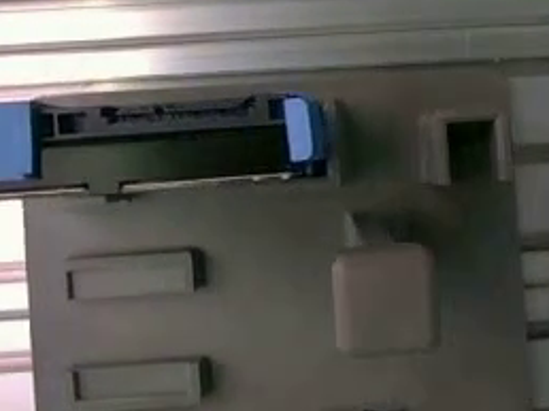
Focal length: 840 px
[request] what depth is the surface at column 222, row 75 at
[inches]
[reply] I'd estimate 15.0 inches.
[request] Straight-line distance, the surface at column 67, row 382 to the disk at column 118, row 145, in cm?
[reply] They're about 17.8 centimeters apart.
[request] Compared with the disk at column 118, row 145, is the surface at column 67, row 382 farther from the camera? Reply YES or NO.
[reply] YES
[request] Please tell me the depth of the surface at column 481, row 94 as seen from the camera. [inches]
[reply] Maybe 14.5 inches.
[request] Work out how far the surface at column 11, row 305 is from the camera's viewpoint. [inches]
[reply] About 15.5 inches.
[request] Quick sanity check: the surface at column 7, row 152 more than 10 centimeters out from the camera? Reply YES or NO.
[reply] YES
